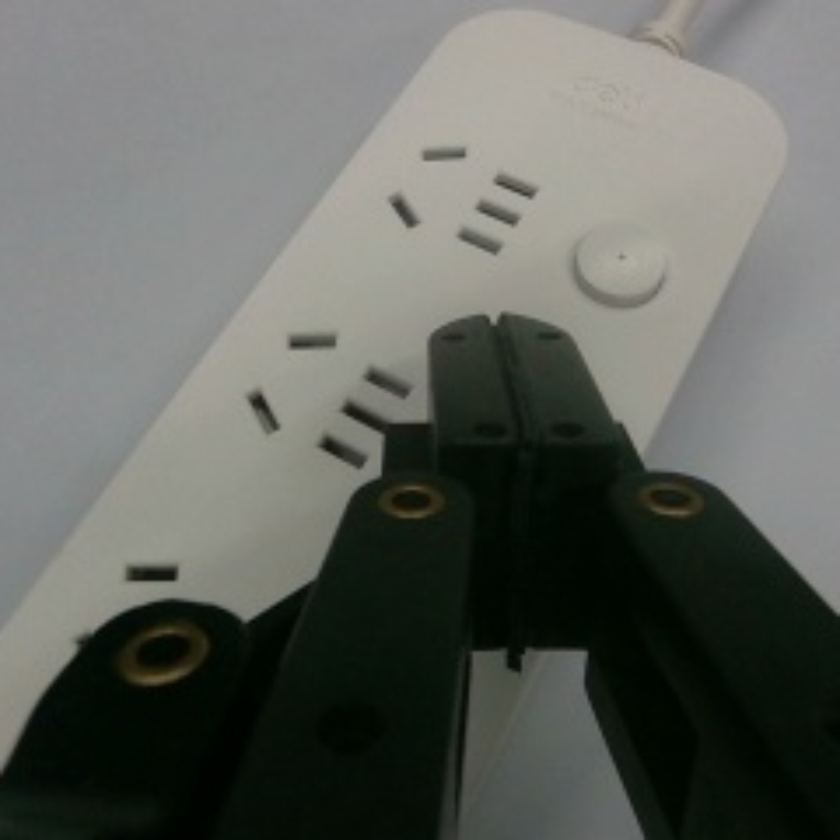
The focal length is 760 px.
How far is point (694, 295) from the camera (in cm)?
11.9
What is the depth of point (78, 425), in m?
0.15
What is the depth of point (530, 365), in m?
0.09
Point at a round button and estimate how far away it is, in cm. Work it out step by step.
Location: (617, 267)
Endpoints: (575, 266), (666, 266)
Apparent size = 666 − 575 = 91 px
True size ≈ 1.4 cm
Distance from the camera = focal length × true size ÷ apparent size = 760 × 1.4 ÷ 91 = 11.7 cm
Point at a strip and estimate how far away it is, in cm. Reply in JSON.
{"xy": [278, 369], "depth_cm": 11.8}
